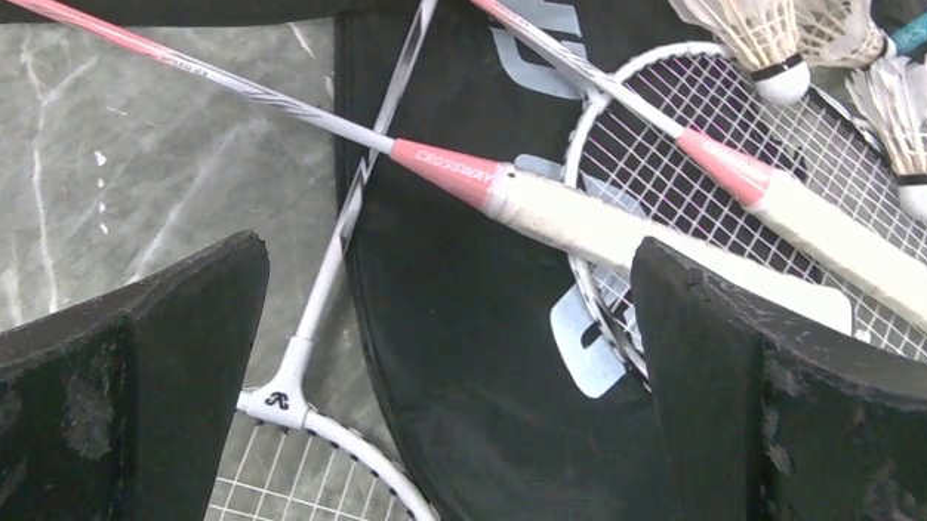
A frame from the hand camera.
**Question:** To push the shuttlecock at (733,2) aside, should the gripper travel along the left or right part of the frame?
A. right
B. left
**Answer:** A.

**Question:** Starting from the middle of the photo, should the arm slide left or right to touch the shuttlecock?
A. right
B. left
**Answer:** A.

